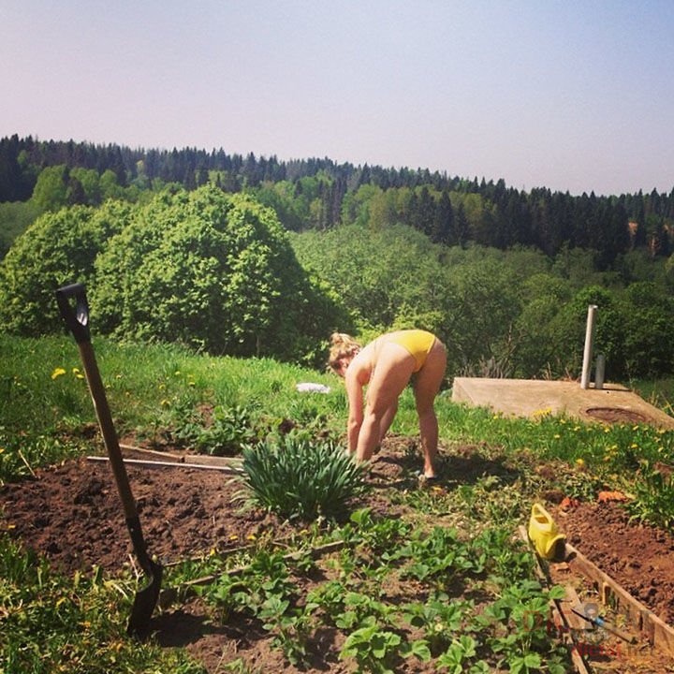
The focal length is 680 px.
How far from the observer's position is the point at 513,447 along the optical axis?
5.00 metres

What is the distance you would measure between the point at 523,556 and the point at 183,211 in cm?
1042

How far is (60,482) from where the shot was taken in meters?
3.75

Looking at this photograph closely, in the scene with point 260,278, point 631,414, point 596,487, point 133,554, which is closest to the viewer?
point 133,554

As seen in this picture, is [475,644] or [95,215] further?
[95,215]

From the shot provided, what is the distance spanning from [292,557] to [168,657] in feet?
2.46

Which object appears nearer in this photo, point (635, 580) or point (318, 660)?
point (318, 660)

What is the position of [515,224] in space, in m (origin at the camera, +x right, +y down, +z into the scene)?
(7.89, -4.99, 29.97)

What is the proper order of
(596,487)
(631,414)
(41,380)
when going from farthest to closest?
1. (631,414)
2. (41,380)
3. (596,487)

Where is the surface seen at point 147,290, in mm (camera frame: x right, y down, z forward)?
(-3216, -786, 11492)

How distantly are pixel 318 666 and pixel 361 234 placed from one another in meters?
29.1

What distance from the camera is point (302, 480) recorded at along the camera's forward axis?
344 cm

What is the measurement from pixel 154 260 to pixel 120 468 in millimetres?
9652

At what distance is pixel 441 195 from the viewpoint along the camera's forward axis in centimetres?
3112

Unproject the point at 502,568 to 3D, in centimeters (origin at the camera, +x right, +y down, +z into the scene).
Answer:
(72, 101, 296)

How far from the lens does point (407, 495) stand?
390 centimetres

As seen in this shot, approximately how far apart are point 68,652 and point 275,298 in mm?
10294

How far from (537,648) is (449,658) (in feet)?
1.28

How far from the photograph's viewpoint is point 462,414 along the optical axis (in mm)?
6496

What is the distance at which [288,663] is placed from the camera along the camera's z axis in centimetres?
240

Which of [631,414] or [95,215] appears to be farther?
[95,215]

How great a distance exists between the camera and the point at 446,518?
365 cm

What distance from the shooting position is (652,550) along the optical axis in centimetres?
332
